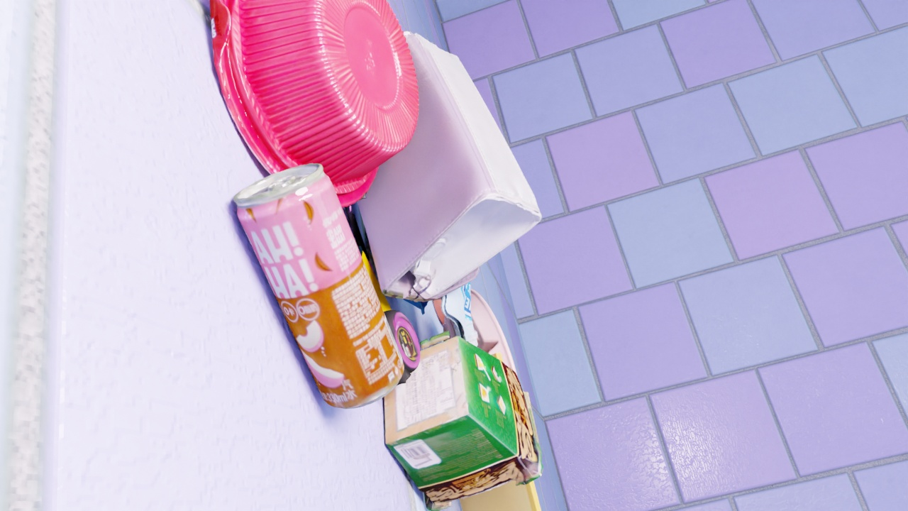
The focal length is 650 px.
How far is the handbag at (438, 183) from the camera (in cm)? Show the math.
Edges: (418, 33), (418, 301)
Physical size ~ 24.2 cm
Size in the image = 301 - 33 = 268 px
Distance from the camera = focal length * physical size / size in the image = 650 * 24.2 / 268 = 58.7 cm
